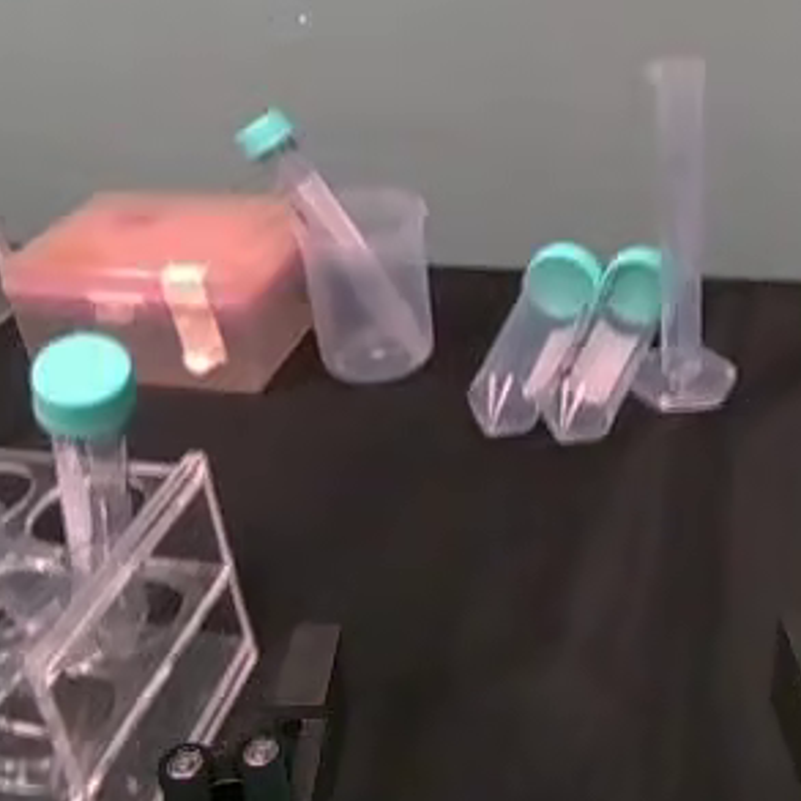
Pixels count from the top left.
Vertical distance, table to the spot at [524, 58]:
3.4 inches
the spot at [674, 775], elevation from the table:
0.0 inches
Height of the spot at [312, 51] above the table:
3.4 inches
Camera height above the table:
9.8 inches
